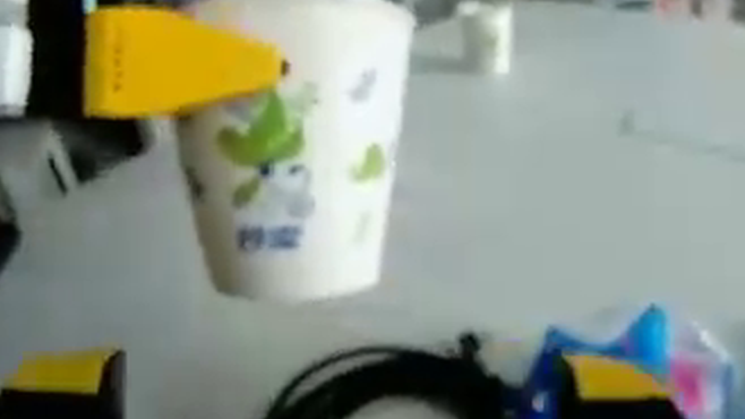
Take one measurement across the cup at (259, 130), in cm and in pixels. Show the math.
Actual size ≈ 6.0 cm
Edges: (178, 121), (396, 146)
Size in the image = √((396 - 178)² + (146 - 121)²) = 219 px
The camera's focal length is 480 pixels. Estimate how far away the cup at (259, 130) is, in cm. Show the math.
Distance = focal length × actual size / size in the image = 480 × 6.0 / 219 = 13.2 cm
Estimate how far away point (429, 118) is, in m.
0.499
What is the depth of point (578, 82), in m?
0.518
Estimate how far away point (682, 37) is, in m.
0.614
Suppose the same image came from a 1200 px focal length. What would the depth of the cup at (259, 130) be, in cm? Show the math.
Distance = focal length × actual size / size in the image = 1200 × 6.0 / 219 = 32.9 cm
